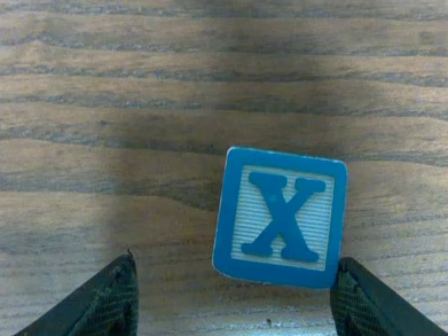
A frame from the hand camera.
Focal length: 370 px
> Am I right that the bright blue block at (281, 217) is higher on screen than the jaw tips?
yes
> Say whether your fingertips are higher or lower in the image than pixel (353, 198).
lower
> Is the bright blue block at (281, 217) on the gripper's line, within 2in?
yes
